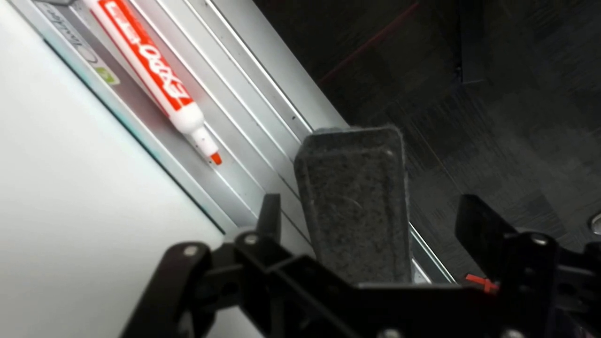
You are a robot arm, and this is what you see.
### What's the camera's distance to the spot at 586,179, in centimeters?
128.2 centimeters.

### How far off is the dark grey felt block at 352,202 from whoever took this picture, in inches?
6.7 inches.

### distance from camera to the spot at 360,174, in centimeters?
16.3 centimeters.

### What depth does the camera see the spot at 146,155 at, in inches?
7.0 inches.

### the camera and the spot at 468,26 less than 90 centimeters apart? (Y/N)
N.

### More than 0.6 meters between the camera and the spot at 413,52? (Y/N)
Y.

